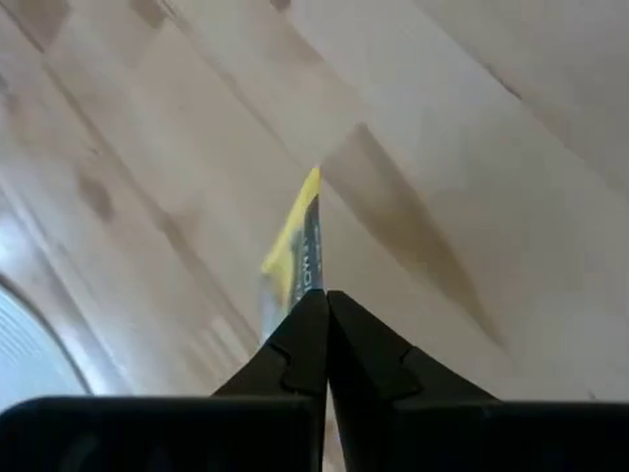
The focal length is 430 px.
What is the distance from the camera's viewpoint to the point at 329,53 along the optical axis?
20.3cm

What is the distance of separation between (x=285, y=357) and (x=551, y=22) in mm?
175

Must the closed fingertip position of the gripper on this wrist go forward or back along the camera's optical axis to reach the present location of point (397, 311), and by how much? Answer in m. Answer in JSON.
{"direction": "forward", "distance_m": 0.088}

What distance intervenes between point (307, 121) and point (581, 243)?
0.424 feet

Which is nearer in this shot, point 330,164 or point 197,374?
point 330,164

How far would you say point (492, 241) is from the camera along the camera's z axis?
182mm

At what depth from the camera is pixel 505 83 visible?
0.581 feet

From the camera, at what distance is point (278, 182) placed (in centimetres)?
21.6

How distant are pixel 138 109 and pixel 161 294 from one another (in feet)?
0.360

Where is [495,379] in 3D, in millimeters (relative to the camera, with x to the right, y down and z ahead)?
(77, 61, 184)

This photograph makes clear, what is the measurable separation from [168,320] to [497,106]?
20.3 centimetres

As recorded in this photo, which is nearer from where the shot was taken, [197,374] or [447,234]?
[447,234]

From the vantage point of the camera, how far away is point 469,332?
18.7 centimetres

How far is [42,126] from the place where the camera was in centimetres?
27.4

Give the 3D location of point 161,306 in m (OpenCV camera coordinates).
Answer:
(-0.091, 0.042, 0.246)

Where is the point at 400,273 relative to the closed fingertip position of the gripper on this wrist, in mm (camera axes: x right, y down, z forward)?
(34, -3, 87)

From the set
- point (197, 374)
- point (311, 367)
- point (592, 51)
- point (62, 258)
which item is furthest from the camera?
point (62, 258)

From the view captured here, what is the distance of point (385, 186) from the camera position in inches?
7.74

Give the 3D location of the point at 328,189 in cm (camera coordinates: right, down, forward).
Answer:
(0.6, -2.2, 20.7)

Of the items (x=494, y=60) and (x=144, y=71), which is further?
(x=144, y=71)

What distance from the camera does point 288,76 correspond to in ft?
0.691

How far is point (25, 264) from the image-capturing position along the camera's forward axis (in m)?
0.287

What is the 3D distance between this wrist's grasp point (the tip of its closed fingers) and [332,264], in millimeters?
98

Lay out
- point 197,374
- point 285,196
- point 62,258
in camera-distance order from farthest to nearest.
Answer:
1. point 62,258
2. point 197,374
3. point 285,196

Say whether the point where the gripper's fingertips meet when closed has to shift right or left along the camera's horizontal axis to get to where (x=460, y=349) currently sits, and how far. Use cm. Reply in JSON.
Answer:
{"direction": "right", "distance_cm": 5.9}

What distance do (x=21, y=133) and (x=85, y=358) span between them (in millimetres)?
161

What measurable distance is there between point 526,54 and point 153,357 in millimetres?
245
